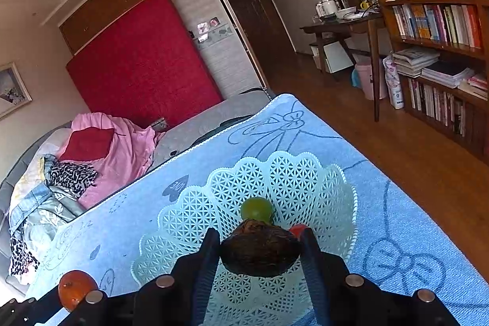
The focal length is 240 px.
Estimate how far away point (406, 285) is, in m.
0.149
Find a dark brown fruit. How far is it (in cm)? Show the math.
Pixel: (260, 251)
Opposite edges: (256, 277), (264, 222)
Size in pixels = sqrt((264 - 256)^2 + (277 - 222)^2) = 56 px
Physical size: about 2.8 cm
Distance = focal length * physical size / size in pixels = 240 * 2.8 / 56 = 12.0 cm
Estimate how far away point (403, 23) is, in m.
1.131
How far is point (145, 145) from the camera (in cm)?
199.7
